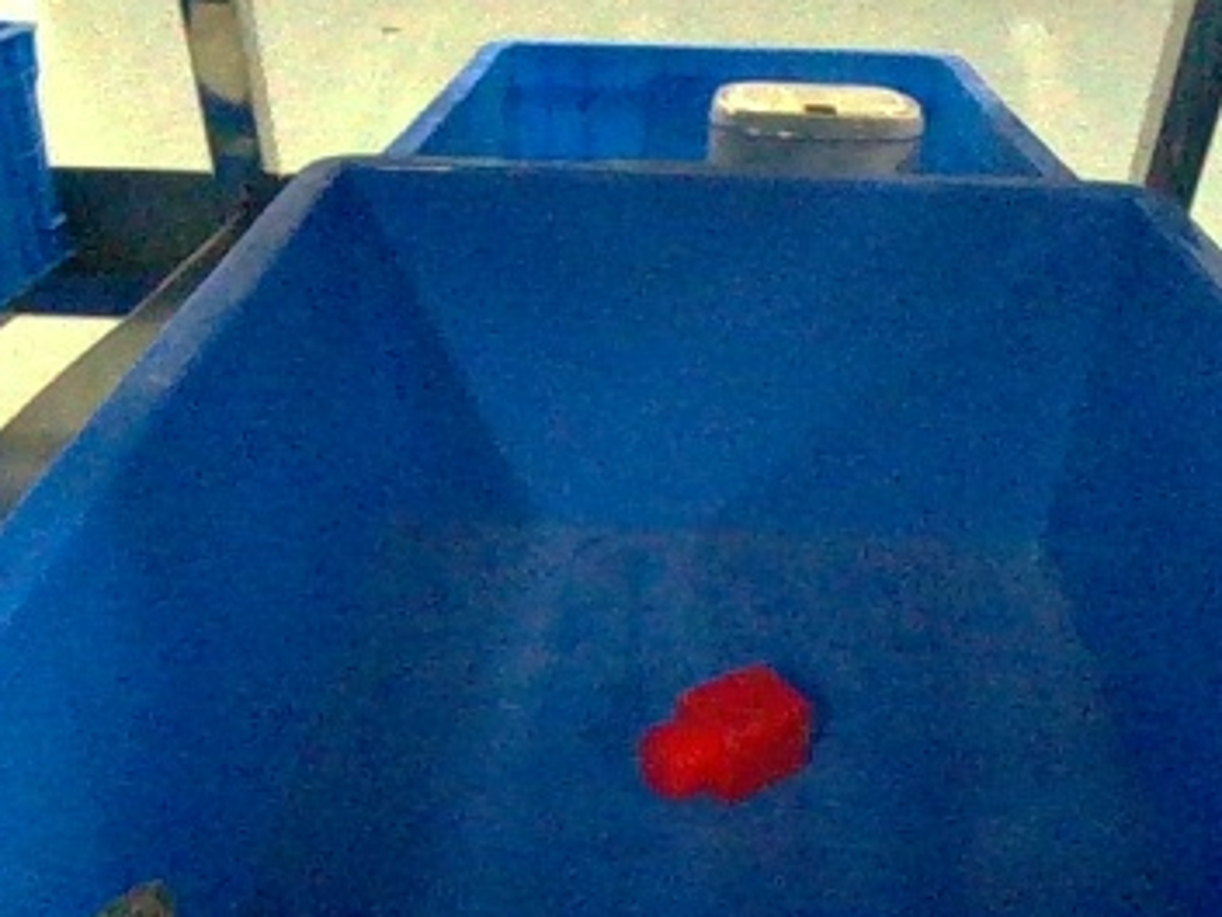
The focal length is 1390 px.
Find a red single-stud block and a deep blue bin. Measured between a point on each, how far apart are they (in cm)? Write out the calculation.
Red single-stud block: at (737, 734), depth ≈ 49.4 cm
Deep blue bin: at (574, 102), depth ≈ 97.2 cm
Gap in the image plane ≈ 41.4 cm
Depth gap = 97.2 - 49.4 = 47.8 cm
Total distance = sqrt(gap in the image plane^2 + depth gap^2) = sqrt(41.4^2 + 47.8^2) = 63.2 cm
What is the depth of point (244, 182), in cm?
100.4
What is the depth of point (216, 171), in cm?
99.9
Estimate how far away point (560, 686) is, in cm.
56.4
